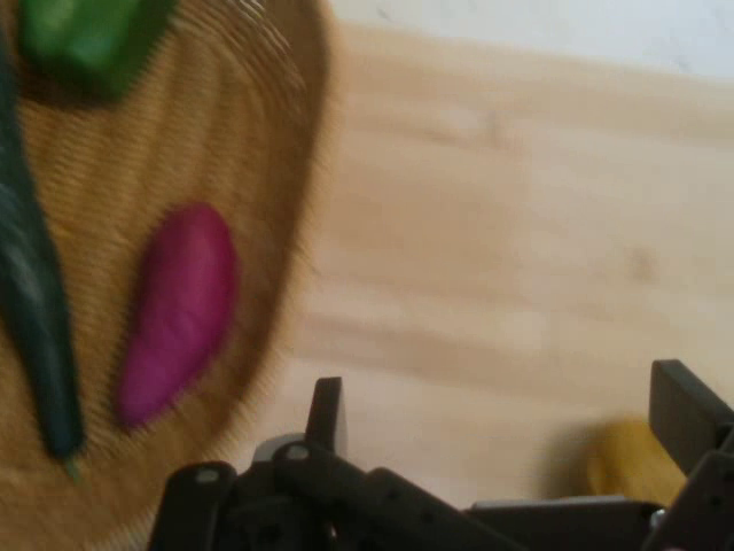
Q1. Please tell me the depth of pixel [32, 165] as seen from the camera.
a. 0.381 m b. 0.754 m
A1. a

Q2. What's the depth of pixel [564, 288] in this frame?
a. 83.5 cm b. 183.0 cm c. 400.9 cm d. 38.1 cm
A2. d

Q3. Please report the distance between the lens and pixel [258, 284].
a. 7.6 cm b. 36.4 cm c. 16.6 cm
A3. b

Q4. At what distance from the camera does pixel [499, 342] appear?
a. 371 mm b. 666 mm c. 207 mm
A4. a

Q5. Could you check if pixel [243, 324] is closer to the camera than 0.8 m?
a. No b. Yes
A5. b

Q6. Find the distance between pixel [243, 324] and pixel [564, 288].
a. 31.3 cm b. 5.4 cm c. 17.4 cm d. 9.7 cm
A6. c

